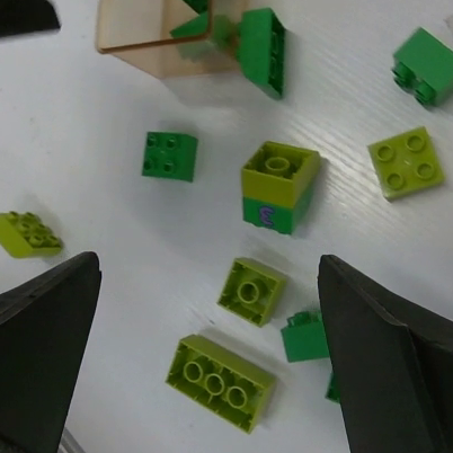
- Length of the long lime brick at [220, 382]? Answer in mm.
- ~65 mm
- how far apart the small lime brick at [251, 290] and the long lime brick at [220, 382]
Answer in mm.
- ~63 mm
- Where along the depth axis is the small lime brick at [251, 290], counting from the camera? Answer in mm.
- ~277 mm
- For a two-finger grasp, how wide is the long lime brick at [220, 382]? Answer in mm.
- ~36 mm
- Give me the range from the camera to the long lime brick at [220, 382]. Answer in mm.
- ~280 mm
